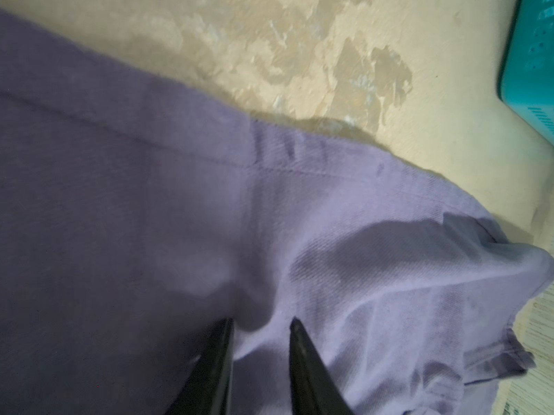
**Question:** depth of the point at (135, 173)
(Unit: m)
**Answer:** about 0.070 meters

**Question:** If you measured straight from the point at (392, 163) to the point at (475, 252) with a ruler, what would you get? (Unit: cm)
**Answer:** about 11.5 centimeters

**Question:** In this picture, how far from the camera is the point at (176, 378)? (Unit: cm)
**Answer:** about 8.7 centimeters

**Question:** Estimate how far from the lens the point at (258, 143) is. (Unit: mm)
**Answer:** about 90 millimeters

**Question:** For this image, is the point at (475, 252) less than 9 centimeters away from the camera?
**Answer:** no

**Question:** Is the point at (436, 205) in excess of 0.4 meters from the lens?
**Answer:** no

